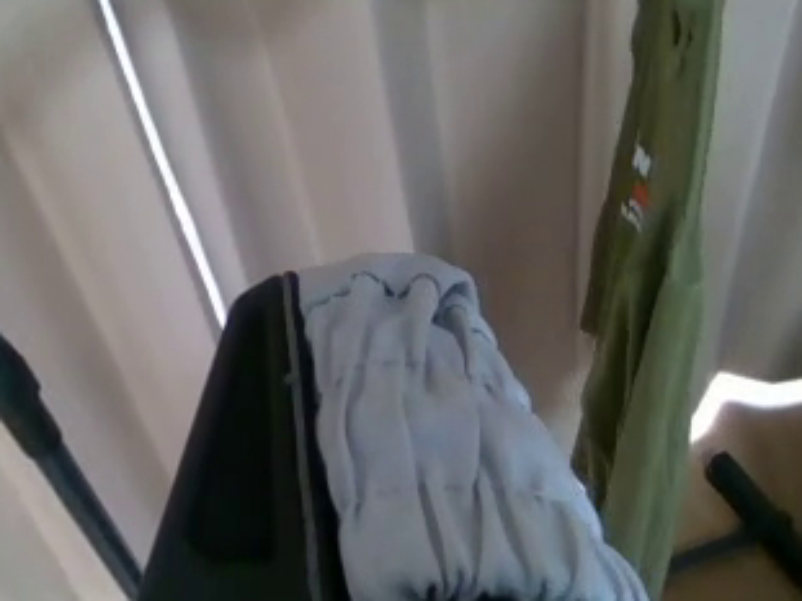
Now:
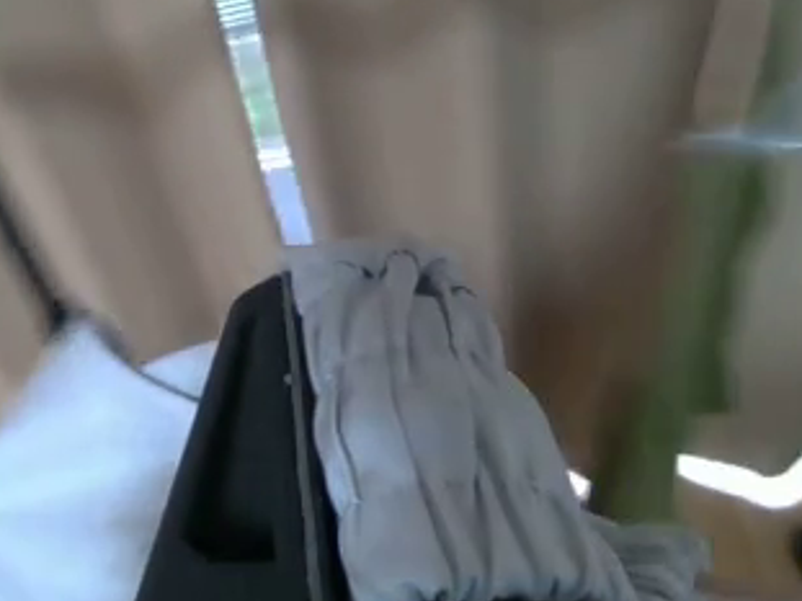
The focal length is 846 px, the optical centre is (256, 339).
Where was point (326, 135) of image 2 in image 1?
[217, 123]
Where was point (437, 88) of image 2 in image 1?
[326, 54]
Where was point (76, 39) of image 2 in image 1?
out of view
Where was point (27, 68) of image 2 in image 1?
out of view
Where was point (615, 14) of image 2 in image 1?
out of view
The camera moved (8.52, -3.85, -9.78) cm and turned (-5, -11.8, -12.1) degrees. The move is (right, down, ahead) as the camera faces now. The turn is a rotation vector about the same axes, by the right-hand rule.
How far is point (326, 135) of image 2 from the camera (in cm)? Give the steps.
Match in image 1: (217, 123)
Lens distortion: small
Without the rotation = (217, 123) rotated by (5, 11.8, 12.1) degrees = (449, 53)
Disparity in x = 449 - 326 = 123 px
Pixels from centre = 449 - 256 = 193 px
Depth = (focal length × move right - pixels from centre × move ahead) / disparity = (846 × 8.52 - 193 × (-9.78)) / 123 = (7207.92 - (-1887.54)) / 123 = 9095.46 / 123 = 73.9 cm
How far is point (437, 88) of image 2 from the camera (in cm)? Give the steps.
Match in image 1: (326, 54)
Lens distortion: small
Without the rotation = (326, 54) rotated by (5, 11.8, 12.1) degrees = (584, -4)
Disparity in x = 584 - 437 = 147 px
Pixels from centre = 584 - 256 = 328 px
Depth = (focal length × move right - pixels from centre × move ahead) / disparity = (846 × 8.52 - 328 × (-9.78)) / 147 = (7207.92 - (-3207.84)) / 147 = 10415.76 / 147 = 70.9 cm
